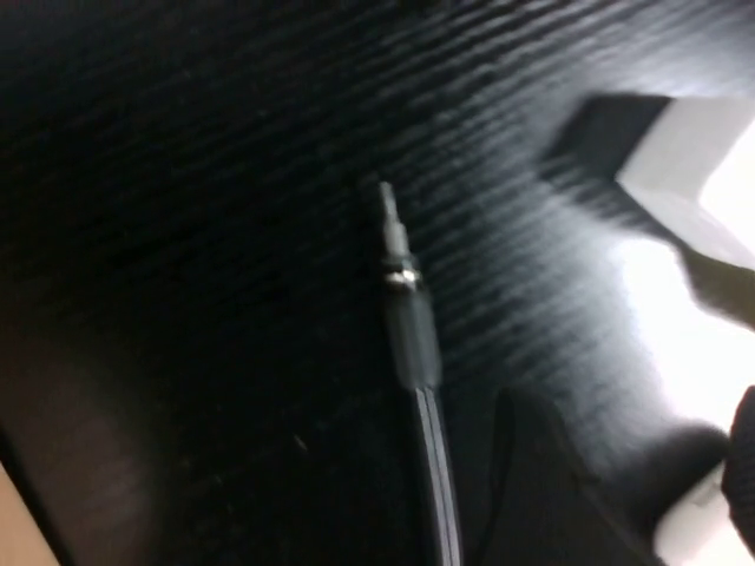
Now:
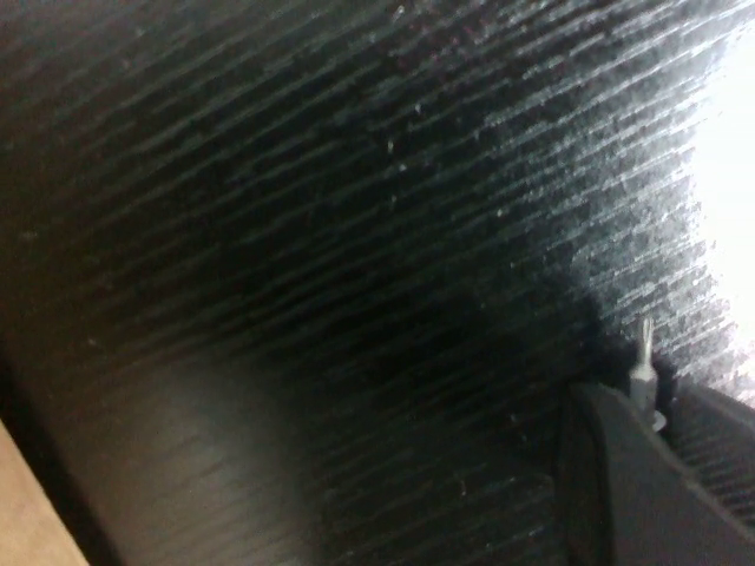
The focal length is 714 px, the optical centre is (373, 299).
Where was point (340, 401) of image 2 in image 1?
[160, 278]
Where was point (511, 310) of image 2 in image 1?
[285, 208]
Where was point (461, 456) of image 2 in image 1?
[255, 322]
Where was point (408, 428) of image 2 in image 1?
[214, 299]
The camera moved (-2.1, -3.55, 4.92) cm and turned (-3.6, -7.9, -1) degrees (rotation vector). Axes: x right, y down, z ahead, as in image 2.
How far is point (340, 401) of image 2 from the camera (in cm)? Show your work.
In image 1: (160, 278)
Lens distortion: small
Without the rotation = (160, 278) rotated by (3.6, 7.9, 1) degrees = (264, 231)
Parallax in y = 231 - 401 = -170 px
Pixels from centre = 231 - 299 = -68 px
Depth = (focal length * move down - pixels from centre * move ahead) / parallax = (714 * (-3.55) - (-68) * 4.92) / (-170) = (-2534.7 - (-334.56)) / (-170) = -2200.14 / (-170) = 12.9 cm
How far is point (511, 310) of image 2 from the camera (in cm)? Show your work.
In image 1: (285, 208)
Lens distortion: small
Without the rotation = (285, 208) rotated by (3.6, 7.9, 1) degrees = (386, 162)
Parallax in y = 162 - 310 = -148 px
Pixels from centre = 162 - 299 = -137 px
Depth = (focal length * move down - pixels from centre * move ahead) / parallax = (714 * (-3.55) - (-137) * 4.92) / (-148) = (-2534.7 - (-674.04)) / (-148) = -1860.66 / (-148) = 12.6 cm
